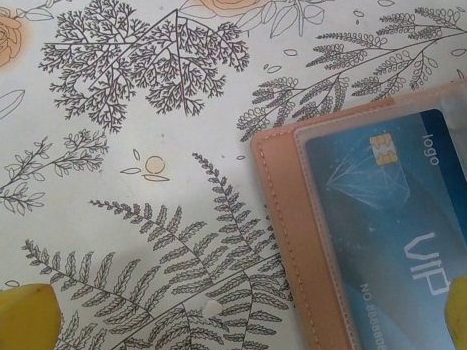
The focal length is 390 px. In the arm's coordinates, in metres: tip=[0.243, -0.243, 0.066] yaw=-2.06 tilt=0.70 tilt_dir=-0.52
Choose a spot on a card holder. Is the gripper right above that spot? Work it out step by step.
Card holder: pixel (280, 218)
Where the gripper would land: (247, 285)
Offset right in the image ≈ 0.013 m
Offset up in the image ≈ 0.024 m
Image right, in the arm's axes = (cos(yaw), sin(yaw)) = (cos(-2.06), sin(-2.06)) = (-0.470, -0.883)
Image up, in the arm's axes = (-sin(yaw), cos(yaw)) = (0.883, -0.470)
Move = offset right × image right + offset up × image up = 0.013 × (-0.470, -0.883) + 0.024 × (0.883, -0.470) = (0.015, -0.023) m
New position = tip + move = (0.243, -0.243) + (0.015, -0.023) = (0.258, -0.266) m
Distance to move = √(0.015² + (-0.023)²) = 0.027 m
Lined up (within 0.02 m)? 0.027 ≥ 0.02, so no
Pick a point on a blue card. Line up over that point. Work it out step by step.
Blue card: pixel (391, 218)
Where the gripper would land: (247, 285)
Offset right in the image ≈ 0.051 m
Offset up in the image ≈ 0.023 m
Image right, in the arm's axes = (cos(yaw), sin(yaw)) = (cos(-2.06), sin(-2.06)) = (-0.470, -0.883)
Image up, in the arm's axes = (-sin(yaw), cos(yaw)) = (0.883, -0.470)
Move = offset right × image right + offset up × image up = 0.051 × (-0.470, -0.883) + 0.023 × (0.883, -0.470) = (-0.004, -0.056) m
New position = tip + move = (0.243, -0.243) + (-0.004, -0.056) = (0.239, -0.299) m
Distance to move = √((-0.004)² + (-0.056)²) = 0.056 m
Lined up before moving (within 0.02 m)? 0.056 ≥ 0.02, so no
